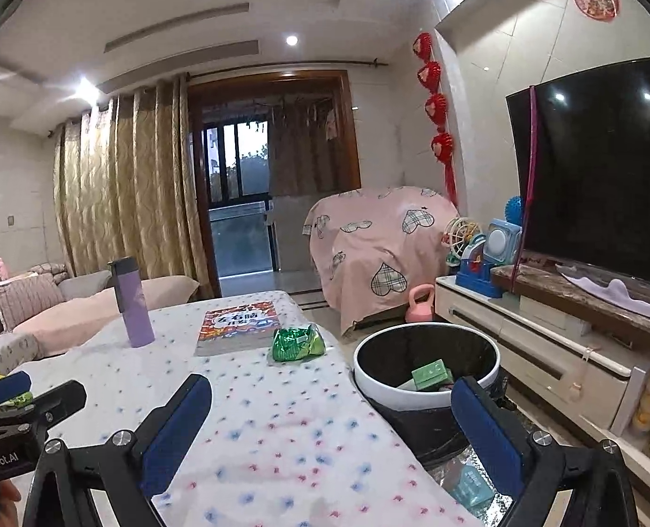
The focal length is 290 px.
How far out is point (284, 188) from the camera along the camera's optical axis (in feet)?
12.290

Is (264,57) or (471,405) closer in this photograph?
(471,405)

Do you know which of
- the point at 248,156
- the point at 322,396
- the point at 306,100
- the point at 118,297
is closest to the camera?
the point at 322,396

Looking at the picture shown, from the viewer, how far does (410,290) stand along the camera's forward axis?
1596mm

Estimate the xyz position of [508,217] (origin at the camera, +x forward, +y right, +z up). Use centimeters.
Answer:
(116.8, 87.0, 24.1)

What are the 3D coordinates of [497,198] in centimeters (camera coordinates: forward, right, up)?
(138.3, 95.9, 38.9)

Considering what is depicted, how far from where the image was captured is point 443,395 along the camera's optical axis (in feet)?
0.842

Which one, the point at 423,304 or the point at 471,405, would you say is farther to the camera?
the point at 423,304

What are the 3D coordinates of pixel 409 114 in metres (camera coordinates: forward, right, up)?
(2.188, 0.721, 1.308)

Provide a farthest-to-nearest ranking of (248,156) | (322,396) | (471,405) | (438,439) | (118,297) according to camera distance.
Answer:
1. (248,156)
2. (118,297)
3. (322,396)
4. (438,439)
5. (471,405)

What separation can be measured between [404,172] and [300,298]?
1.501 m

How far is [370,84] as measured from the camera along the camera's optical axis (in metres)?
2.366

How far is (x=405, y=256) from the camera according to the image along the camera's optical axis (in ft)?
5.196

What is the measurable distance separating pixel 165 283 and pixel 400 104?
2484mm

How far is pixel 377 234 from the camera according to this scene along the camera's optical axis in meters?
1.771

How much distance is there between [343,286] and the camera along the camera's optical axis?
5.152 ft

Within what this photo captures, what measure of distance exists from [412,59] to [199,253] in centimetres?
244.7

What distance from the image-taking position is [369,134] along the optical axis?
2445mm

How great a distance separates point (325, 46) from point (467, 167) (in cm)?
165.9

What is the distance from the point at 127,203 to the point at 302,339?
8.202ft

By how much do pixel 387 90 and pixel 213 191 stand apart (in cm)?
264.4

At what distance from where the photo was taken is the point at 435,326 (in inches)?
17.21

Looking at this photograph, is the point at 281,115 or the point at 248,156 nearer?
the point at 281,115
